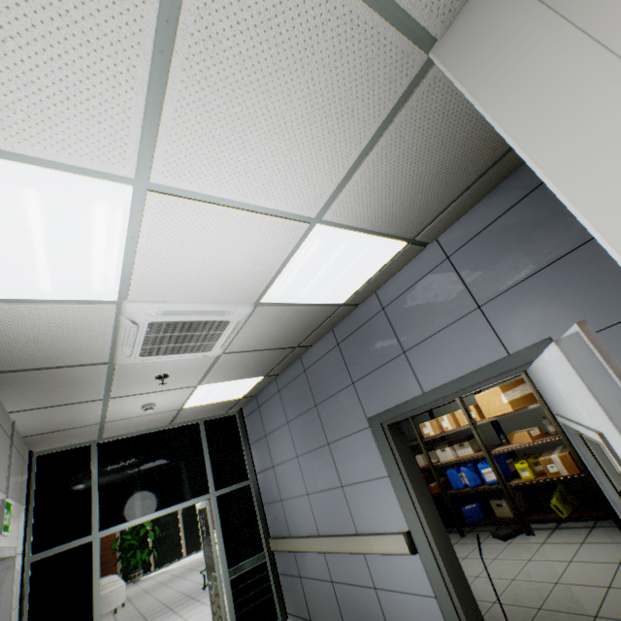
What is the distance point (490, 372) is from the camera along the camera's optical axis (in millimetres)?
2305

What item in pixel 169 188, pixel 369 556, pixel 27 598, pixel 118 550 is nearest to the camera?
pixel 169 188

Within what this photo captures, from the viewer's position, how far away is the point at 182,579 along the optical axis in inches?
399

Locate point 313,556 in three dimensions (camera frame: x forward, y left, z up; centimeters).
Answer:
(412, -5, -326)

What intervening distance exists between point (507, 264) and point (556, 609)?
3.50 metres

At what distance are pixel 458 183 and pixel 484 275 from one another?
716 millimetres

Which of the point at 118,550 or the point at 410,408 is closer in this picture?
the point at 410,408

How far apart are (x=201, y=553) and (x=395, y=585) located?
1490 centimetres

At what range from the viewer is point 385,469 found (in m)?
3.14

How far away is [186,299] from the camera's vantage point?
2.30 m

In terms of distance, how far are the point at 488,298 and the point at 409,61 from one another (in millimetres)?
1686

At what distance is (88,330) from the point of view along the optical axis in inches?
88.8

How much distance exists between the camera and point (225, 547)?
4.89m

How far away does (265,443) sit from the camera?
5215mm

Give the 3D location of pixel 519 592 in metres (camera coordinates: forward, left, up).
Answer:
(3.50, -2.36, -3.18)

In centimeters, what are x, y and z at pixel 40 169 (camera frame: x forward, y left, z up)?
(123, 107, 56)

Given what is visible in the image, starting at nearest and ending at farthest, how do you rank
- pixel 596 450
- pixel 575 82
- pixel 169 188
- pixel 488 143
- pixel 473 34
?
pixel 575 82 → pixel 473 34 → pixel 169 188 → pixel 596 450 → pixel 488 143

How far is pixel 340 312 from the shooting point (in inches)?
136

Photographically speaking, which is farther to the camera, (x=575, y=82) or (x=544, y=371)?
(x=544, y=371)

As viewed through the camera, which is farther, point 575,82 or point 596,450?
point 596,450

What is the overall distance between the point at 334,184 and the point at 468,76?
776 mm

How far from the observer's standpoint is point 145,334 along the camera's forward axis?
8.00 ft

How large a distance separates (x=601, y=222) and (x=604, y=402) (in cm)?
50
